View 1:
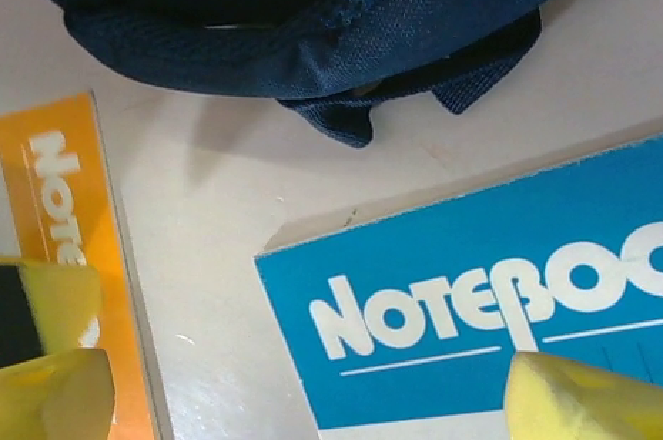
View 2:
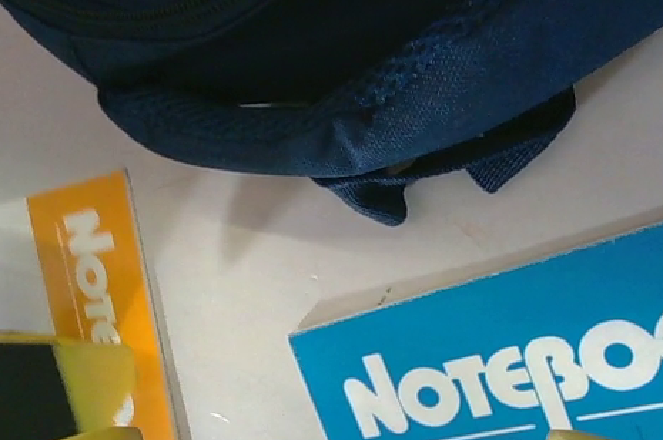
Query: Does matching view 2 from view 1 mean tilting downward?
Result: no
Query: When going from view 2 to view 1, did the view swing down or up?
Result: down
